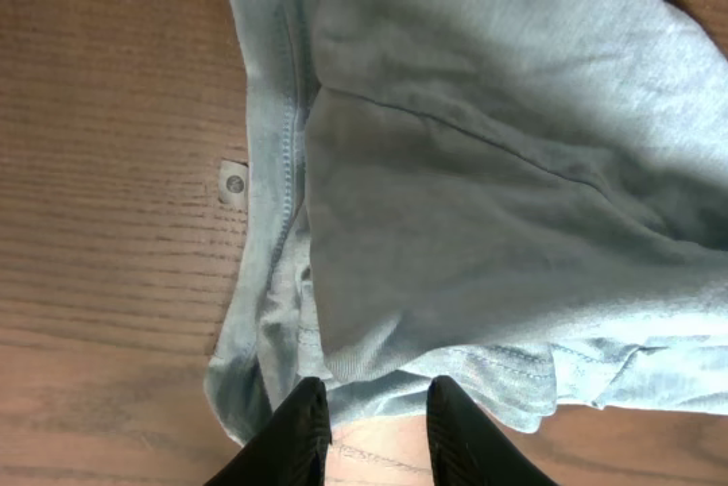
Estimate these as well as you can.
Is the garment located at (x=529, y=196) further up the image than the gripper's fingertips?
yes

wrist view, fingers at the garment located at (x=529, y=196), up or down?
up

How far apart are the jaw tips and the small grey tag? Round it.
about 0.10 m

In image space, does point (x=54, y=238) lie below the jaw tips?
no

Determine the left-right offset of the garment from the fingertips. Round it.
right by 0.05 m

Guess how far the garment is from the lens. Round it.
about 0.16 m

